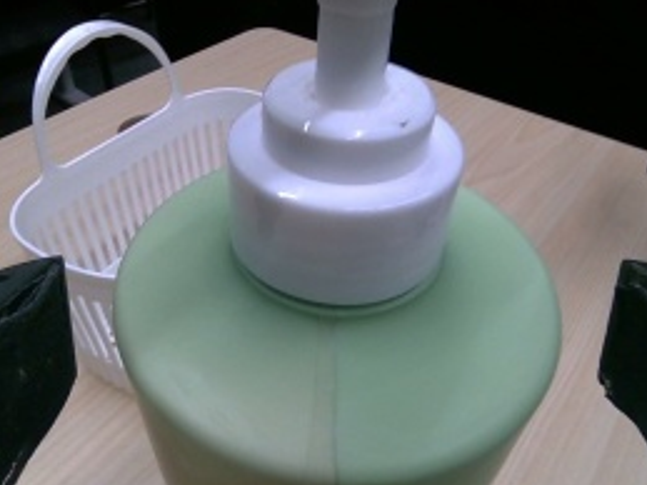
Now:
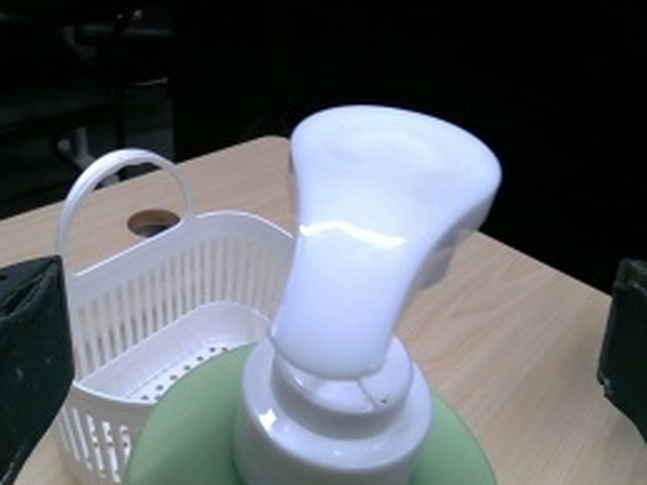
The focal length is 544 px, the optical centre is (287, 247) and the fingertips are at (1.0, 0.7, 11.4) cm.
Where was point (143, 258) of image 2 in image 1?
[134, 145]
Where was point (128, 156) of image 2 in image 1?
[96, 28]
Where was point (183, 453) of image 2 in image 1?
[181, 268]
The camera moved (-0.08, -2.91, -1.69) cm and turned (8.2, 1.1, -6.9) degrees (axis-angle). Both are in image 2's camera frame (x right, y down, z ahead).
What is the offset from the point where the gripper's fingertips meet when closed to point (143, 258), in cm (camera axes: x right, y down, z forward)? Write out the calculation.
Match in image 1: (134, 145)
Lens distortion: small
Corrected for the turn = (134, 145) rotated by (-8.2, -1.1, 6.9) degrees = (134, 206)
Shift in y = 206 - 258 = -52 px
Pixels from centre = 206 - 247 = -41 px
Depth = (focal length × move down - pixels from centre × move ahead) / shift = (544 × (-2.91) - (-41) × (-1.69)) / (-52) = (-1583.04 - 69.29) / (-52) = -1652.33 / (-52) = 31.8 cm
Right of the camera = (x - centre x) × depth / focal length = (143 - 287) × 31.8 / 544 = -8.4 cm
Down from the camera = (y - centre y) × depth / focal length = (258 - 247) × 31.8 / 544 = 0.6 cm
From the fingertips = (right, down, depth) - fingertips = (-8.4, 0.6, 31.8) - (1.0, 0.7, 11.4) = (-9.4, -0.1, 20.4) cm
Between the fingers? no
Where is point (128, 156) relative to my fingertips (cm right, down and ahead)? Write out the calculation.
Match in image 1: (96, 28)
Lens distortion: small
Corrected for the turn = (96, 28) rotated by (-8.2, -1.1, 6.9) degrees = (116, 92)
Shift in y = 92 - 156 = -64 px
Pixels from centre = 92 - 247 = -155 px
Depth = (focal length × move down - pixels from centre × move ahead) / shift = (544 × (-2.91) - (-155) × (-1.69)) / (-64) = (-1583.04 - 261.95) / (-64) = -1844.99 / (-64) = 28.8 cm
Right of the camera = (x - centre x) × depth / focal length = (128 - 287) × 28.8 / 544 = -8.4 cm
Down from the camera = (y - centre y) × depth / focal length = (156 - 247) × 28.8 / 544 = -4.8 cm
From the fingertips = (right, down, depth) - fingertips = (-8.4, -4.8, 28.8) - (1.0, 0.7, 11.4) = (-9.4, -5.5, 17.4) cm
Between the fingers? no
